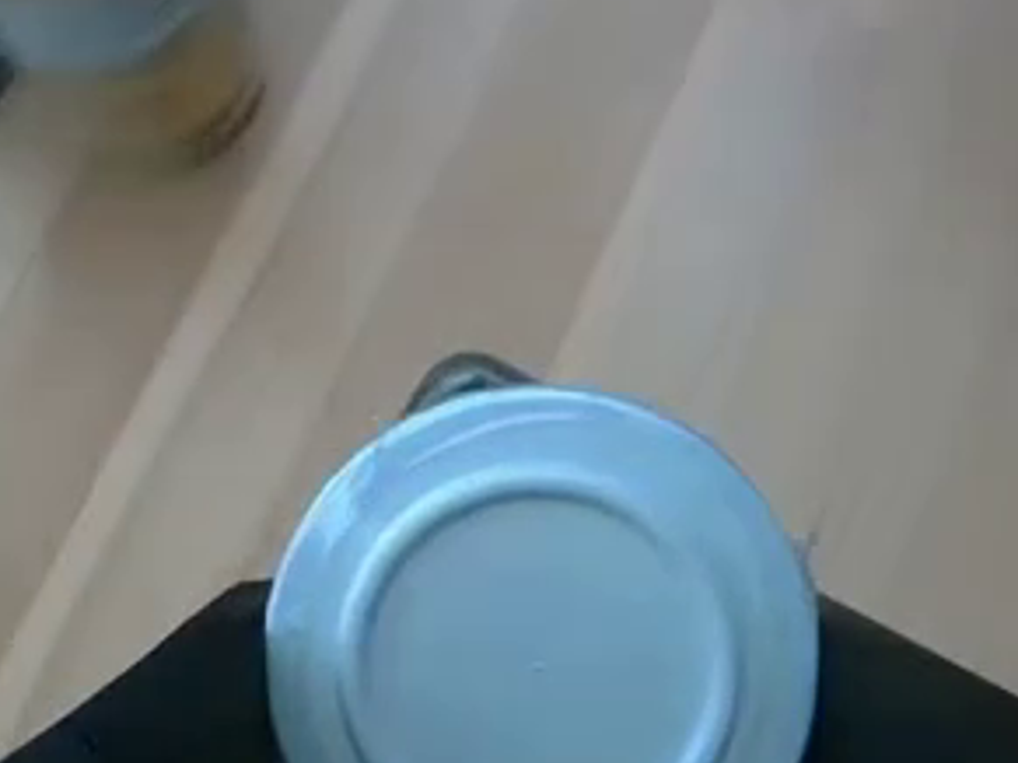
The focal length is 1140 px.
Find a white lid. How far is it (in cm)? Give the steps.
Pixel: (543, 593)
Endpoints: (271, 659), (813, 659)
Size in pixels = 813 − 271 = 542 px
Real size ≈ 4.3 cm
Distance = focal length × real size ÷ size in pixels = 1140 × 4.3 ÷ 542 = 9.0 cm
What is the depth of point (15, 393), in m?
0.30
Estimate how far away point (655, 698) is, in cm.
8.7
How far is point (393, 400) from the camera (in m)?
0.29
